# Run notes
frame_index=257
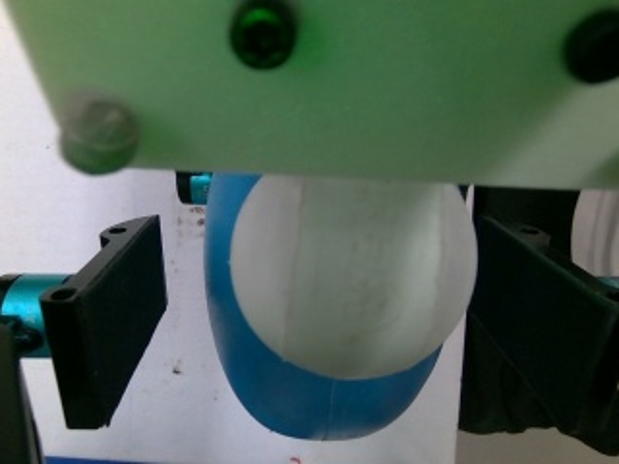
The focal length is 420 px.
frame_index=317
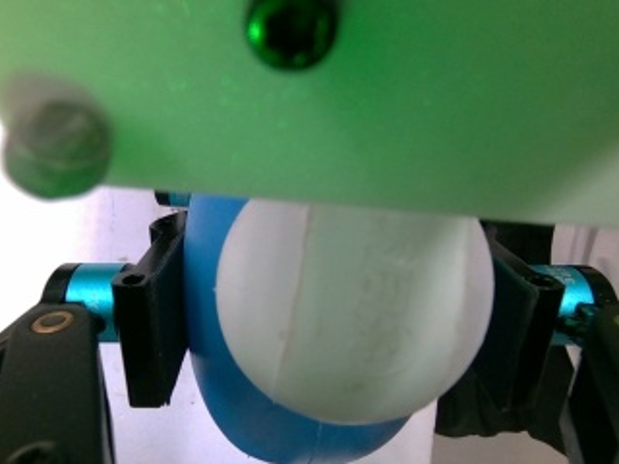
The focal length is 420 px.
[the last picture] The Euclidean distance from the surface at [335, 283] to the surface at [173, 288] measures 4 cm.
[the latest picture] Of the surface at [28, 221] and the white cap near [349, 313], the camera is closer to the white cap near [349, 313].
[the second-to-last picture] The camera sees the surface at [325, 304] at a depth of 8 cm.
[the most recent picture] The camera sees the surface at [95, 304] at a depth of 8 cm.
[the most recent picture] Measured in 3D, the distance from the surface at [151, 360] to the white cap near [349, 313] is 4 cm.
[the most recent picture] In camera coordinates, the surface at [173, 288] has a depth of 8 cm.
